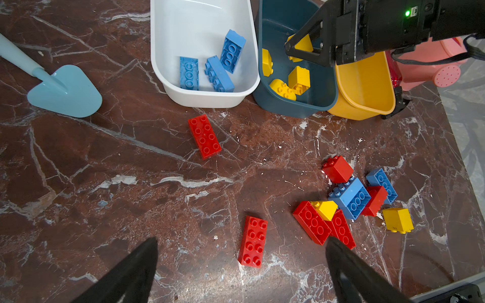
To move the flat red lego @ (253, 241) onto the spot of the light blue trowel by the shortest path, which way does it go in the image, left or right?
left
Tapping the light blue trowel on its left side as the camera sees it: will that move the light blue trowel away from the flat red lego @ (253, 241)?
no
